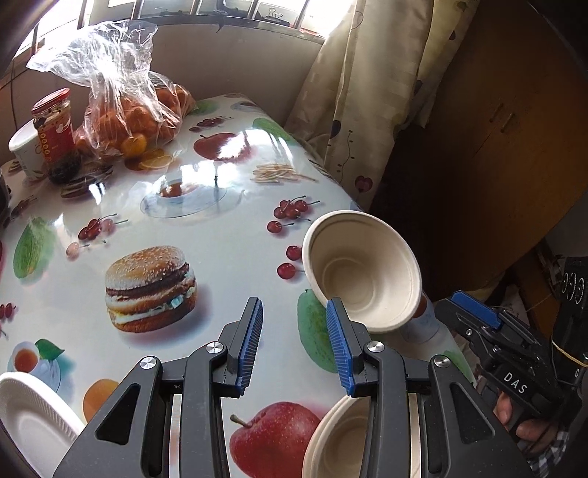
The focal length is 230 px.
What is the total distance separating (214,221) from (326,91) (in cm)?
52.0

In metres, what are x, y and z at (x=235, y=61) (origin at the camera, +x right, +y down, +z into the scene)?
(-0.142, -0.460, 0.408)

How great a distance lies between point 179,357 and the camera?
155 mm

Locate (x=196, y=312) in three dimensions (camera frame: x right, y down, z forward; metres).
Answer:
(-0.085, 0.058, 0.183)

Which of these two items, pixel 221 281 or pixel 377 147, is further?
pixel 377 147

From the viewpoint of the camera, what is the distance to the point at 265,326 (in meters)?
0.20

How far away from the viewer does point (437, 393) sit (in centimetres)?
4.9

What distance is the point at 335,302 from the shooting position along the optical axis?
11.3cm

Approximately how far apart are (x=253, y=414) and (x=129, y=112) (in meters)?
0.40

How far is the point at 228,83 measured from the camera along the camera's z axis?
452 millimetres

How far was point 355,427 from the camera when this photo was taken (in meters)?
0.15

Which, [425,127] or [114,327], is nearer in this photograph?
[114,327]

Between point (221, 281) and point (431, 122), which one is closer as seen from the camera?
point (221, 281)

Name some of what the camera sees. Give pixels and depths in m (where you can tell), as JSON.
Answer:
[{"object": "curtain", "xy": [360, 92], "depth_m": 0.373}, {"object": "beige paper bowl", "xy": [364, 272], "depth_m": 0.254}, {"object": "fruit-print table", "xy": [221, 235], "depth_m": 0.236}, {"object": "white cup", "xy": [22, 151]}, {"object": "red-lidded jar", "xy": [53, 125]}, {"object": "white ribbed paper plate", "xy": [29, 416]}]

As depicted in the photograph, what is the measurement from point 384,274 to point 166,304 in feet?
0.76

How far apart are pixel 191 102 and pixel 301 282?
1.286 feet

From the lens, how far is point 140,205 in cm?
22.3

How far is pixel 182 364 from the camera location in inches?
2.77
